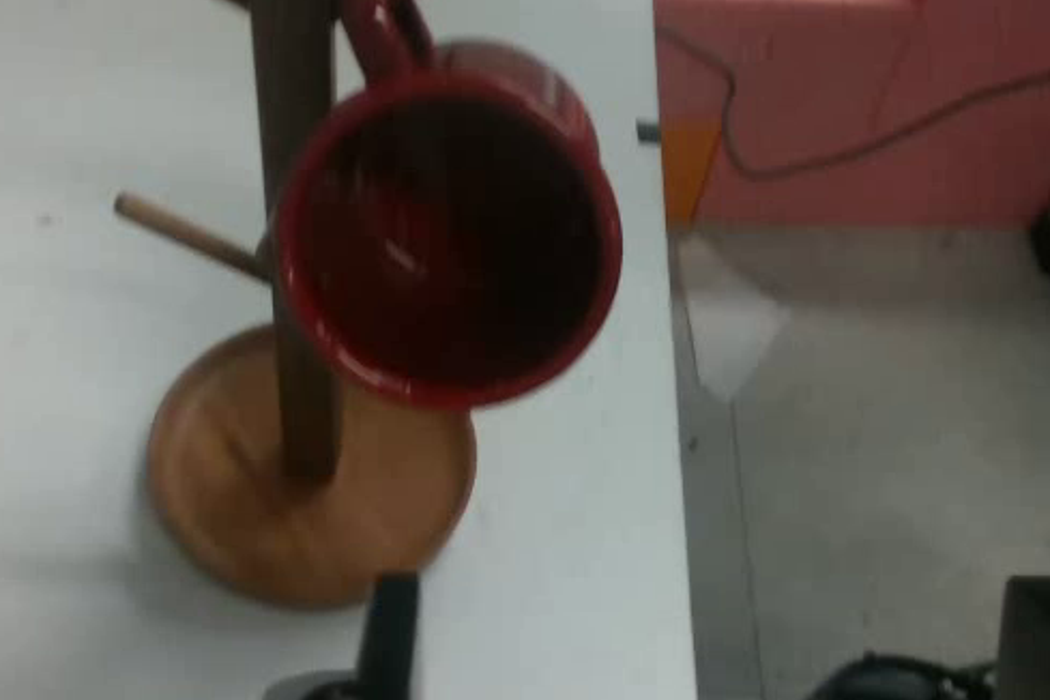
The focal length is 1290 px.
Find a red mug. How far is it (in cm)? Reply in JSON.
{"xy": [449, 241], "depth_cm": 45.7}
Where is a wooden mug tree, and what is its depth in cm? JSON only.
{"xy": [301, 484], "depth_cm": 58.7}
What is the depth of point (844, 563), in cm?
128.5
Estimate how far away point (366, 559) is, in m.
0.567
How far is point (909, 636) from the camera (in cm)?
125.1
